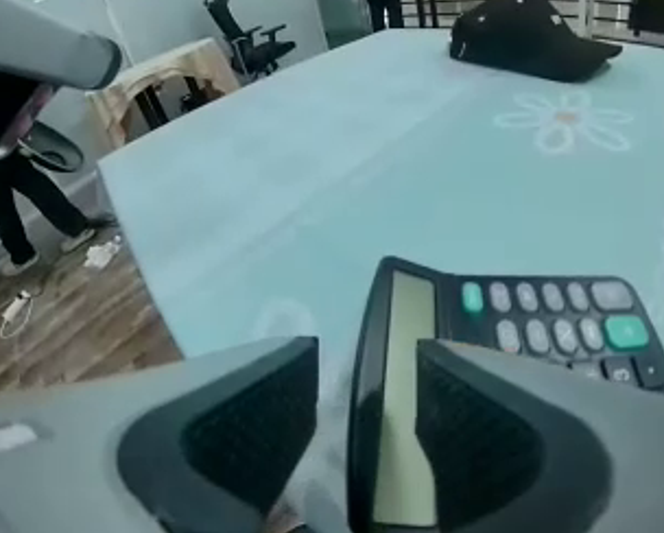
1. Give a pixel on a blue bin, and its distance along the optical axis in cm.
The camera can't see the blue bin from here.
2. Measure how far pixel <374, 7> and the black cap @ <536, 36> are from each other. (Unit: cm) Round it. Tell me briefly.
About 308 cm apart.
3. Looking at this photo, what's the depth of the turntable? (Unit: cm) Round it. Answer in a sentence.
I can't spot any turntable.
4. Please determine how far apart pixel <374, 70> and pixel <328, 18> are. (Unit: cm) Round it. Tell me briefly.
419 cm
